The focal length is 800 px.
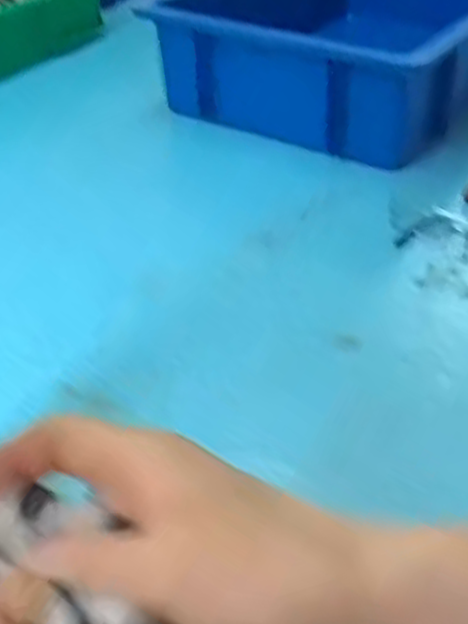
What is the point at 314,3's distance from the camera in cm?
109.5

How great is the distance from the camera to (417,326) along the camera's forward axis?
538 millimetres

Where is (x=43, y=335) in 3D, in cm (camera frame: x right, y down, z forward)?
(-12.9, 1.6, 55.5)

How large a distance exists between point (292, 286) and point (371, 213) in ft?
0.396

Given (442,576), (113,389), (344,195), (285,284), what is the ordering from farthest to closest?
(344,195) > (285,284) > (113,389) > (442,576)

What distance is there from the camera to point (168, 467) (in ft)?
0.794

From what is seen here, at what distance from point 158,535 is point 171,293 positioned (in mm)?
364

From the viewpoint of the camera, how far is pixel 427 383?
1.662 feet

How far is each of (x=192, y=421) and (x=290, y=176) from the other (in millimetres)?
309

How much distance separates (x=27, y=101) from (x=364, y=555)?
800 mm

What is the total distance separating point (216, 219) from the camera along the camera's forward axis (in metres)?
0.671

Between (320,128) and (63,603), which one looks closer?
(63,603)

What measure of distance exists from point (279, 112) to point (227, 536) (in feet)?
1.955

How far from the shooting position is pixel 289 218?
656mm

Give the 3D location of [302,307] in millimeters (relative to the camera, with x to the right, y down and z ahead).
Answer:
(48, -3, 556)

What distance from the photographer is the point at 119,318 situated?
56.5cm

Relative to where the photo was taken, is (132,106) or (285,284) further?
(132,106)

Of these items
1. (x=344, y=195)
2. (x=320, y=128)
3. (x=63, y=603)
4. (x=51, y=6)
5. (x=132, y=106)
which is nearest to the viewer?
(x=63, y=603)

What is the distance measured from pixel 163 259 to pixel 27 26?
1.536ft

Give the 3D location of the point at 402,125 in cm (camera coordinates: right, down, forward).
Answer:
(15.4, -17.1, 71.7)

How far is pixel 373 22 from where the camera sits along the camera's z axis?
3.545 ft

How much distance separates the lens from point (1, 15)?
0.904 meters

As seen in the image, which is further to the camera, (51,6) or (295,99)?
(51,6)
